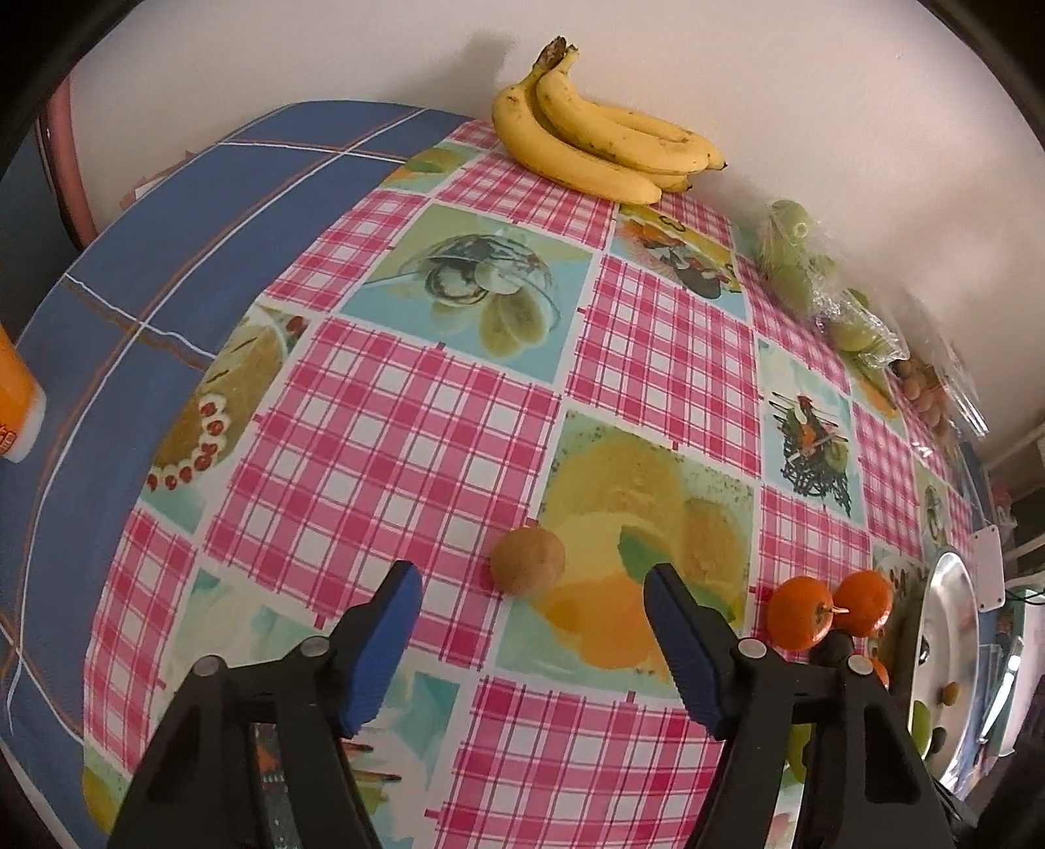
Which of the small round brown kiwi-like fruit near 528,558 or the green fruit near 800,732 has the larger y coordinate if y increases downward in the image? the green fruit
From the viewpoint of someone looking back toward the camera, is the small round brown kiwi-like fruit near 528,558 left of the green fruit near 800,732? no
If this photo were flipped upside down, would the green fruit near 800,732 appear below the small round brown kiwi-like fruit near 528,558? no
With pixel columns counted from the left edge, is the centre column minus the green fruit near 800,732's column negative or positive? negative
